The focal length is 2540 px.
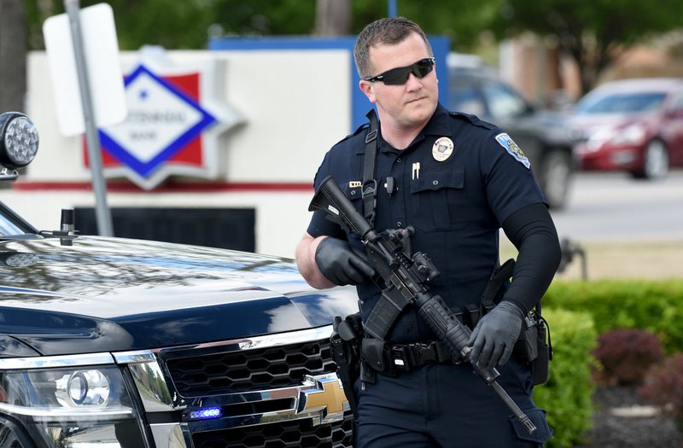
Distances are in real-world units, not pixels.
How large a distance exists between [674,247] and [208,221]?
10080 millimetres

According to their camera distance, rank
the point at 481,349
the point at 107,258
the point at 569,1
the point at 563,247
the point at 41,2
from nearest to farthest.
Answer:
the point at 481,349 → the point at 107,258 → the point at 563,247 → the point at 41,2 → the point at 569,1

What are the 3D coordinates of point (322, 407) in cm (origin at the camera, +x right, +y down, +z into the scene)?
(-5, 50, 693)

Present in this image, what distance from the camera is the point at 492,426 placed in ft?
21.6

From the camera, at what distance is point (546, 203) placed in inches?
261

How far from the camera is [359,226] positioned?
674 cm

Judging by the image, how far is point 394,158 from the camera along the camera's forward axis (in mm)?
6914

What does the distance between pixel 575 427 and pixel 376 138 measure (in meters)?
6.47

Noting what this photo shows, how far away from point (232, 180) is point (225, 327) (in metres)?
12.6

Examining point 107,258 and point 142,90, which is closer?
point 107,258

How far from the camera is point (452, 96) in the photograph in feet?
108

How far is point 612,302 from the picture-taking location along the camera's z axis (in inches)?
654

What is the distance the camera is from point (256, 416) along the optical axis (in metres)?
6.55

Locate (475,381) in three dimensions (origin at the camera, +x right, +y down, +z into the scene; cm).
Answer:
(35, 41, 659)

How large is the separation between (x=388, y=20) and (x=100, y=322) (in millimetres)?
1354

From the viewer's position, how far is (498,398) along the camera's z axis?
21.7ft

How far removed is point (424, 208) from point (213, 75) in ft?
39.4

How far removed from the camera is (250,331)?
21.7 feet

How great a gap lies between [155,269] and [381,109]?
845 millimetres

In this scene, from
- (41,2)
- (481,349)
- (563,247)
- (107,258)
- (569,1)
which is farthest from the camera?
(569,1)

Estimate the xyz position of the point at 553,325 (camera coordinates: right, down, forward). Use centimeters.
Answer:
(111, 53, 1330)

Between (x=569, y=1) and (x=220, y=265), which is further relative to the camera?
(x=569, y=1)

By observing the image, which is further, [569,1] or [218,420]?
[569,1]
